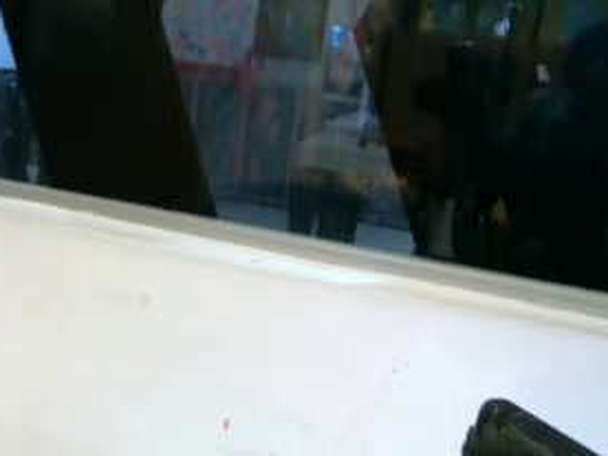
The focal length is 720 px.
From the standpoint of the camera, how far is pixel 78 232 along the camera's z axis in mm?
747

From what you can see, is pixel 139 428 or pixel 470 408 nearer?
pixel 470 408

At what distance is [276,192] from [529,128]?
241mm

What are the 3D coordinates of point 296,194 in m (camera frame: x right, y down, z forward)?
(-0.011, -0.034, 0.736)

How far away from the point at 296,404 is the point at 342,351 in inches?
3.00

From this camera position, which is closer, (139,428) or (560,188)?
(560,188)

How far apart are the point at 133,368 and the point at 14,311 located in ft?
0.51

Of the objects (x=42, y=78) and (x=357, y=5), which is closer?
(x=357, y=5)

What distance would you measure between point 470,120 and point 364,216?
5.27 inches

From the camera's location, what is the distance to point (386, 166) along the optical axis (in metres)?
0.71

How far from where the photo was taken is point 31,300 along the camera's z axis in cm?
77.6

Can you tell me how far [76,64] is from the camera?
74.2 cm

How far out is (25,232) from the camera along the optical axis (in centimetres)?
75.8

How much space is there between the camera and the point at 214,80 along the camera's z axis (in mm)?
721

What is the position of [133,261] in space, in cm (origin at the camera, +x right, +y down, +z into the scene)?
(-18.1, 3.5, 74.3)

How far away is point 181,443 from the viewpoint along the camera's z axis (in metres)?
0.78

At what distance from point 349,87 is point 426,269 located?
19.0 centimetres

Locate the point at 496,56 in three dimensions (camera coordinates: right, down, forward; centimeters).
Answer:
(16.8, -15.5, 67.5)

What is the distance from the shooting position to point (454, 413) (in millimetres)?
716

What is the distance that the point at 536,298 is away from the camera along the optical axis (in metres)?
0.70
